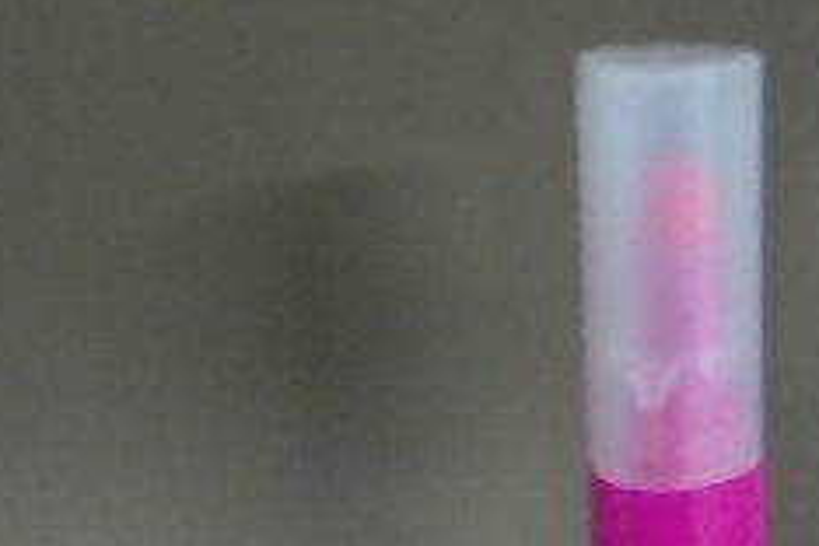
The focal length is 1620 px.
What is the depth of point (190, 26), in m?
0.174
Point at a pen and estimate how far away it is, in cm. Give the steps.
Location: (670, 110)
Edge pixels: (593, 537), (761, 537)
Size in pixels = 761 − 593 = 168 px
True size ≈ 1.5 cm
Depth = focal length × true size ÷ size in pixels = 1620 × 1.5 ÷ 168 = 14.5 cm
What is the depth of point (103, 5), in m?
0.174
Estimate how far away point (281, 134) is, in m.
0.176
